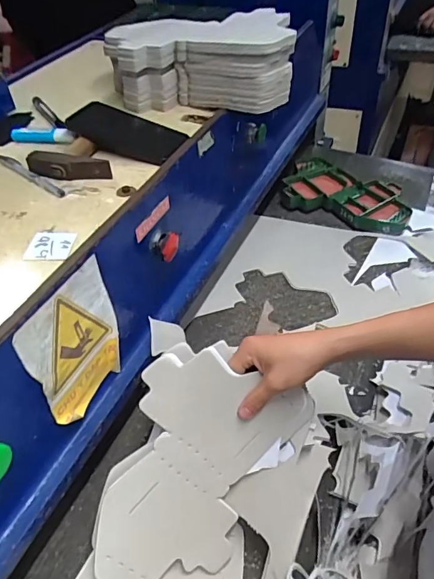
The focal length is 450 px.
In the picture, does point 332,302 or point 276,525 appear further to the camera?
point 332,302

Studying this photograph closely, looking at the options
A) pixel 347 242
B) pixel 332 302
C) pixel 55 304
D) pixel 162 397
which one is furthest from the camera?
pixel 347 242

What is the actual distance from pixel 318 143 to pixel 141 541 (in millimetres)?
1095

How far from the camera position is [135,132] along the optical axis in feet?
2.094

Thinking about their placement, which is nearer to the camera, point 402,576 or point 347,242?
point 402,576

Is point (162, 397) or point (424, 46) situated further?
point (424, 46)

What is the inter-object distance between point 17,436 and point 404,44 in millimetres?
1806

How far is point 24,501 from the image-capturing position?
1.514 ft

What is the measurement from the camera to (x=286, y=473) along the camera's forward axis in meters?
0.525

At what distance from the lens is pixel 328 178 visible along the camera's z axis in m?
1.069

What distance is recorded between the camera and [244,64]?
24.66 inches

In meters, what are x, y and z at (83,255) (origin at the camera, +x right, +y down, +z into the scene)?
(-0.134, -0.033, 0.451)

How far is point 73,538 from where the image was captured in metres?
0.542

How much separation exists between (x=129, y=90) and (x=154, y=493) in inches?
22.57

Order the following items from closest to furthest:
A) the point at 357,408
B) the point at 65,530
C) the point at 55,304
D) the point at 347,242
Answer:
the point at 55,304
the point at 65,530
the point at 357,408
the point at 347,242

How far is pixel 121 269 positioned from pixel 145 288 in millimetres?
48

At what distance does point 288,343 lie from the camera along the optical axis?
1.614 feet

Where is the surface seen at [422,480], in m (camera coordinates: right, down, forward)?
(0.284, 0.265, 0.611)

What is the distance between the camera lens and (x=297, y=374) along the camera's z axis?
0.484 metres

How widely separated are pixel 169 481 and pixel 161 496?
0.019 m

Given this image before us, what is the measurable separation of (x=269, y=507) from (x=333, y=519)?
0.347 feet

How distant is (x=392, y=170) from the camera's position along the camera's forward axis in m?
1.135

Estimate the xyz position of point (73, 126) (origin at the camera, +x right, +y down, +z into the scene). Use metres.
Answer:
(-0.196, -0.221, 0.620)
